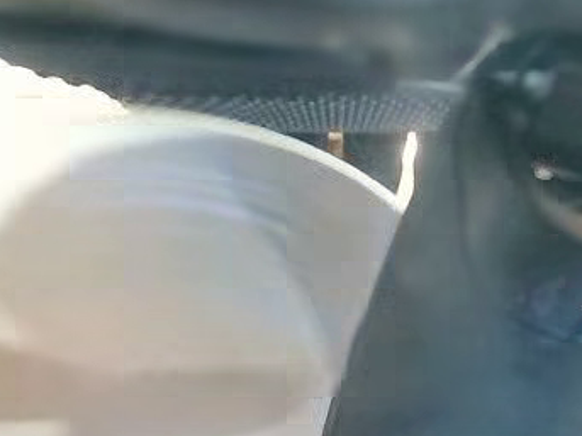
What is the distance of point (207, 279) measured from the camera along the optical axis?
0.079 meters

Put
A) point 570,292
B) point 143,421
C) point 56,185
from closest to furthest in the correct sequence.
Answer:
point 570,292
point 56,185
point 143,421

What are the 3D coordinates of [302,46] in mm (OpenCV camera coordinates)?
(2, -19, 60)

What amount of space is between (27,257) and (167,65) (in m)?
0.029

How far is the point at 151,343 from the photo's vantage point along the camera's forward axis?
0.083m

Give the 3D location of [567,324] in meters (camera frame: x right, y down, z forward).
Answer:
(0.025, 0.009, 0.042)

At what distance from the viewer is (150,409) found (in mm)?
89

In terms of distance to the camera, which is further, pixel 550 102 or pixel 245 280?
pixel 245 280

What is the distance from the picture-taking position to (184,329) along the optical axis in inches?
3.27

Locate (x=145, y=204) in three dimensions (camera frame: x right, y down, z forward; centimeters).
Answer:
(-1.8, -0.1, 6.8)

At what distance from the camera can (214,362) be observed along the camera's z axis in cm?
8.6

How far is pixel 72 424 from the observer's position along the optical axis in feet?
0.279

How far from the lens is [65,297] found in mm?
75

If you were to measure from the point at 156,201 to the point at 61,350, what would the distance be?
0.099ft

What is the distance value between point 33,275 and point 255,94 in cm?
3.7

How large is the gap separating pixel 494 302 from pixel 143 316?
55 mm

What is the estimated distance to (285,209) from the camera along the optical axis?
69mm

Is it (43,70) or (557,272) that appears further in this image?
(43,70)

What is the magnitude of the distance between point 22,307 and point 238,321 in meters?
0.029

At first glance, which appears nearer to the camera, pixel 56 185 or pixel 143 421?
pixel 56 185

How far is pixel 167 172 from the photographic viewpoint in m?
0.065

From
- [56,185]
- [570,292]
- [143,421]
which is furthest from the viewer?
[143,421]

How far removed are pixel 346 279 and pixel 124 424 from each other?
0.047m
